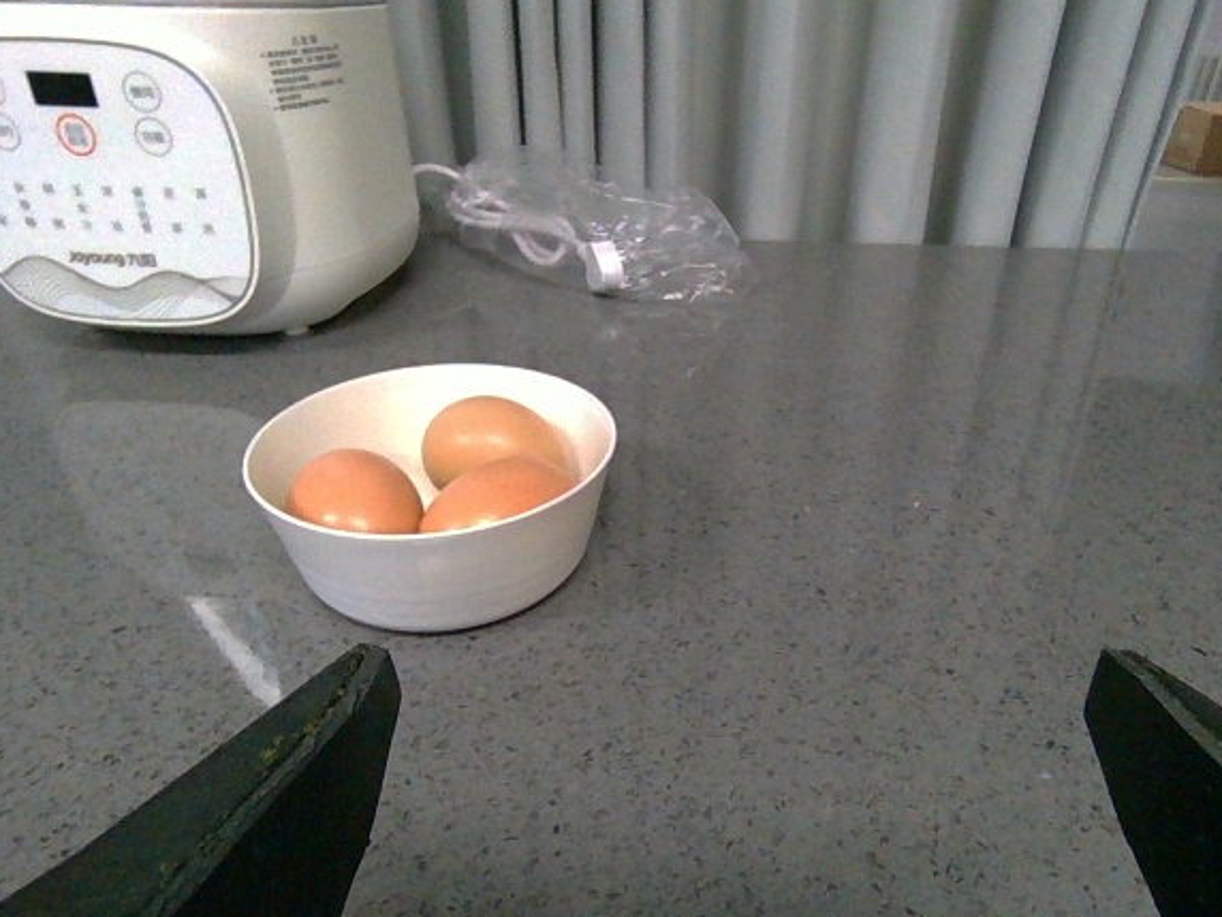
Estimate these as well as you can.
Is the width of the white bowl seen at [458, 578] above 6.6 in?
no
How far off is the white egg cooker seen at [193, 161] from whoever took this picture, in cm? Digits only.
39.0
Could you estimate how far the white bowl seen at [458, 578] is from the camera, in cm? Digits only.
24.3
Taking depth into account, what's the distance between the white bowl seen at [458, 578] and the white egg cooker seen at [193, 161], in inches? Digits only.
10.9
